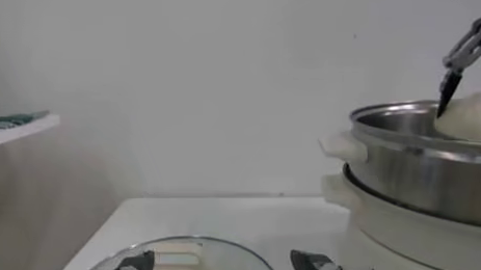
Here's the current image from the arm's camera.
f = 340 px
narrower than 2cm, the handle at pixel (342, 147)?
=> No
Compute the depth of the handle at pixel (342, 147) in camera coordinates. Round it.
=> Around 38cm.
